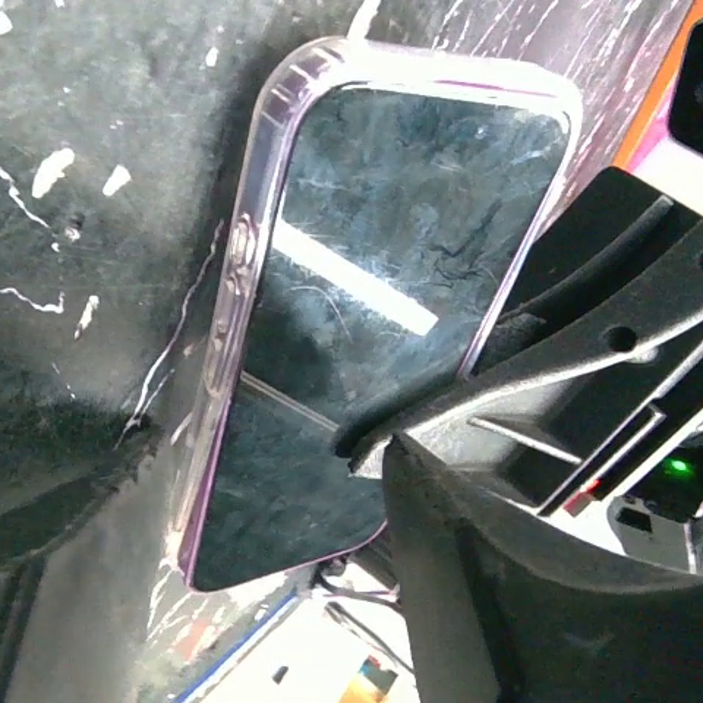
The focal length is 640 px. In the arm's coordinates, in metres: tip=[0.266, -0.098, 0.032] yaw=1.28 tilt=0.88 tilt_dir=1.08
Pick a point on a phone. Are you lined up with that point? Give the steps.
Phone: pixel (409, 147)
Going straight down, the gripper lands at: (272, 433)
Offset right in the image ≈ 0.039 m
Offset up in the image ≈ 0.060 m
Image right, in the arm's axes = (cos(yaw), sin(yaw)) = (cos(1.28), sin(1.28)) = (0.287, 0.958)
Image up, in the arm's axes = (-sin(yaw), cos(yaw)) = (-0.958, 0.287)
Move = offset right * image right + offset up * image up = 0.039 * (0.287, 0.958) + 0.060 * (-0.958, 0.287) = (-0.046, 0.055) m
New position = tip + move = (0.266, -0.098) + (-0.046, 0.055) = (0.220, -0.043) m
Length of the move = sqrt((-0.046)^2 + 0.055^2) = 0.072 m
Lined up (within 0.02 m)? 0.072 >= 0.02, so no
